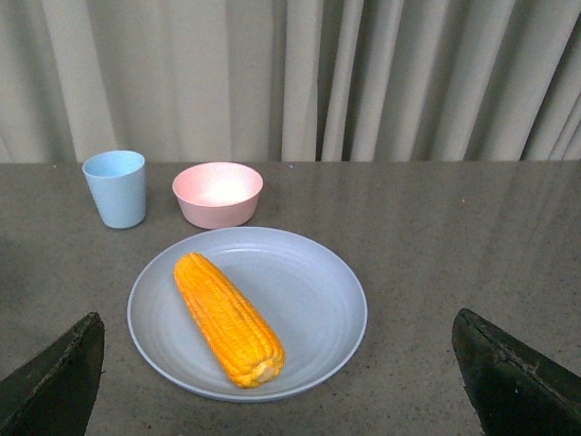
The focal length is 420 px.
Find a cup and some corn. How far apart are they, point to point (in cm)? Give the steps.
Cup: at (116, 201), depth ~ 52.6 cm
Corn: at (243, 342), depth ~ 33.7 cm
Difference across the image ~ 20.1 cm
Depth difference = 52.6 - 33.7 = 18.9 cm
Distance = sqrt(difference across the image**2 + depth difference**2) = sqrt(20.1**2 + 18.9**2) = 27.6 cm
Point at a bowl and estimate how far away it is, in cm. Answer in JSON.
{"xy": [216, 193], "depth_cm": 61.3}
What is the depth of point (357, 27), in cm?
58.7
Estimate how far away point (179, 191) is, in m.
0.574
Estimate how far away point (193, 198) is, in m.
0.597
